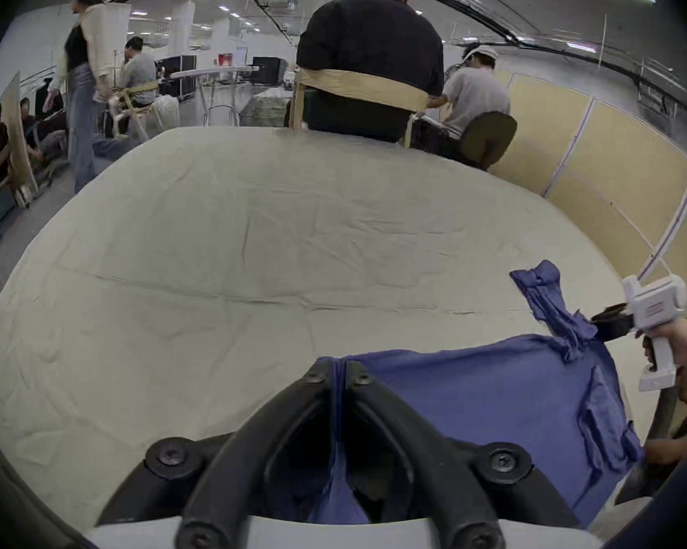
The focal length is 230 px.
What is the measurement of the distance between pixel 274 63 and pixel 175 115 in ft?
16.30

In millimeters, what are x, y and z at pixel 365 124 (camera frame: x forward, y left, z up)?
(752, -84, 559)

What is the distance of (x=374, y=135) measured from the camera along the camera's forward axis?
812mm

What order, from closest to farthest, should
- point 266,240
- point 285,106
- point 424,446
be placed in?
point 424,446 < point 266,240 < point 285,106

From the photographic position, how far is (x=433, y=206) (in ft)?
1.46

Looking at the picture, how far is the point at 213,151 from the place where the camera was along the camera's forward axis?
18.19 inches

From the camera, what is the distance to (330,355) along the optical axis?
201 mm

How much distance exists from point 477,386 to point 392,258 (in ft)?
0.62

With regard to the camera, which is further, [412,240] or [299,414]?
[412,240]

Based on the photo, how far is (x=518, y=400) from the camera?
0.17 metres

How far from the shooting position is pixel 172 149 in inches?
17.60

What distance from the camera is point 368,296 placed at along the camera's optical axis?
255 millimetres

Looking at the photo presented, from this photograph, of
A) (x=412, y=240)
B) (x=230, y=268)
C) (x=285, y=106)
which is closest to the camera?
(x=230, y=268)

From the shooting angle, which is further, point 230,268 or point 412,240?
point 412,240

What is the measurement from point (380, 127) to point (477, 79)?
85.0 cm

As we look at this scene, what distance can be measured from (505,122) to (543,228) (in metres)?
0.86

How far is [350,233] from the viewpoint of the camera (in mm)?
323

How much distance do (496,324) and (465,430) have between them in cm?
16.0

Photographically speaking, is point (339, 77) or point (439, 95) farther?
point (439, 95)

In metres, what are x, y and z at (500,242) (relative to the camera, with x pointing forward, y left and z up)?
(0.413, -0.329, 0.062)

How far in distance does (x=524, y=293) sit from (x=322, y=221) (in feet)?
1.15

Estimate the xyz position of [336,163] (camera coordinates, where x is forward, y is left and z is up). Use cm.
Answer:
(50.5, 1.7, 26.1)

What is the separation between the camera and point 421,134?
1.39m
